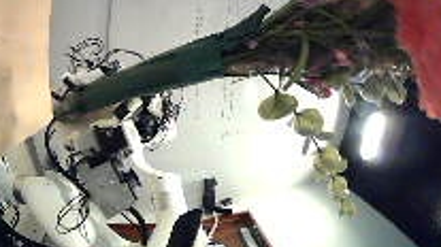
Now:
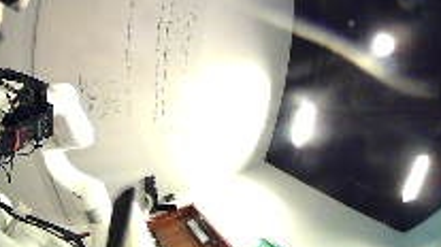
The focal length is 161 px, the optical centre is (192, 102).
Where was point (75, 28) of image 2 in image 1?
[146, 34]
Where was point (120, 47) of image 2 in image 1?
hidden
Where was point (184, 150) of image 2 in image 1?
[247, 155]
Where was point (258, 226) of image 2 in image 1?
[308, 243]
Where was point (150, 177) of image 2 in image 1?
[210, 180]
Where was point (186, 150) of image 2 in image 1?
[249, 155]
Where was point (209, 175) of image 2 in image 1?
[269, 184]
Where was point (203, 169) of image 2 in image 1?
[264, 176]
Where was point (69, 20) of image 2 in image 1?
[140, 26]
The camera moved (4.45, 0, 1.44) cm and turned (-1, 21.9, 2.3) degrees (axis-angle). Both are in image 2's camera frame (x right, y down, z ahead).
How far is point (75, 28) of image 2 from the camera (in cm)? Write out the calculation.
Match in image 1: (146, 34)
Lens distortion: too large to triangulate
Depth by eye ≈ 83.0 cm
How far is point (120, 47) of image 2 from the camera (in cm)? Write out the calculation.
Match in image 1: hidden, so can't triangulate
Depth by eye ≈ 102.4 cm
